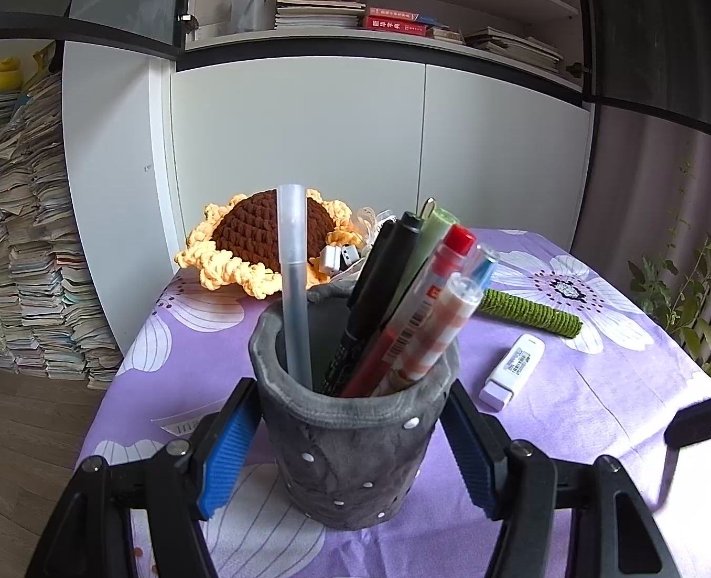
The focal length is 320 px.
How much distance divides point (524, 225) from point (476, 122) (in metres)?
0.311

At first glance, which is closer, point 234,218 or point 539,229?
point 234,218

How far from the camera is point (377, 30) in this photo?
1.636 ft

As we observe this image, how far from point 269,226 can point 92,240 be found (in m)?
0.542

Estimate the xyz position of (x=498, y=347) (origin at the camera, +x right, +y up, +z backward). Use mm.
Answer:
(120, -48, -247)

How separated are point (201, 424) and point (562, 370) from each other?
0.258 meters

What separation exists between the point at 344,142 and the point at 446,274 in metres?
0.593

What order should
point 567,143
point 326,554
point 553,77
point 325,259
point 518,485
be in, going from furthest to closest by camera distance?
1. point 567,143
2. point 553,77
3. point 325,259
4. point 326,554
5. point 518,485

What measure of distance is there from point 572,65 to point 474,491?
105.7 cm

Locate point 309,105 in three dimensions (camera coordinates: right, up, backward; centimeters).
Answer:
(-8.9, 35.7, -54.6)

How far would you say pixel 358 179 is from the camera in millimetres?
641

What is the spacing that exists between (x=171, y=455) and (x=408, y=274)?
8.6 centimetres

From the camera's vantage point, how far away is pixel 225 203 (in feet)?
2.014

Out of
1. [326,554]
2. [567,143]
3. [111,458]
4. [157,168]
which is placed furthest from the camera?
[567,143]

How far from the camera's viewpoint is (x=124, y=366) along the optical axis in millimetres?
206

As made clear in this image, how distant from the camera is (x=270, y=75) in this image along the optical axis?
50.0cm

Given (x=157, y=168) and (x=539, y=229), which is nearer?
(x=157, y=168)

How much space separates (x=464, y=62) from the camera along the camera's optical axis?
1.825 ft

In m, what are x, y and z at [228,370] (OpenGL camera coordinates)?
(-0.093, -0.059, -0.219)

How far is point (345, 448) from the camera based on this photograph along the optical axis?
0.272 ft

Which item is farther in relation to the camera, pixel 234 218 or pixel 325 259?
pixel 234 218

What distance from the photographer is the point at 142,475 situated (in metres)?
0.062

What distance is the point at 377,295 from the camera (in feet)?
0.323
